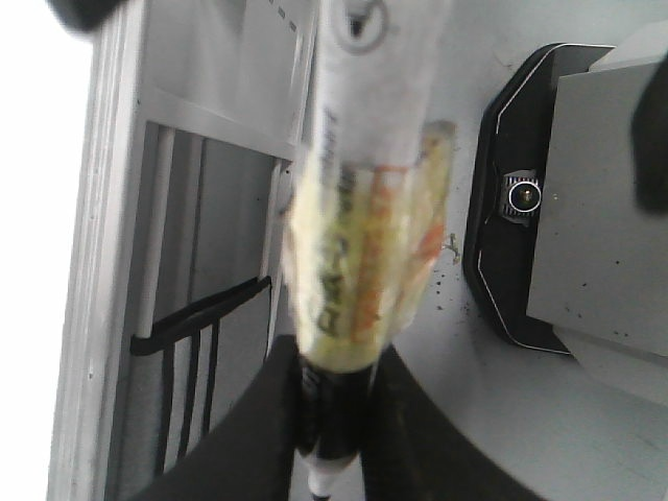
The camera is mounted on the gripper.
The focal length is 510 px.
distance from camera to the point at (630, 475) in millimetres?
951
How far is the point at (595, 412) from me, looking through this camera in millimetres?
957
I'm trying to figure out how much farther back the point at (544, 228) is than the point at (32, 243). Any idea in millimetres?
566
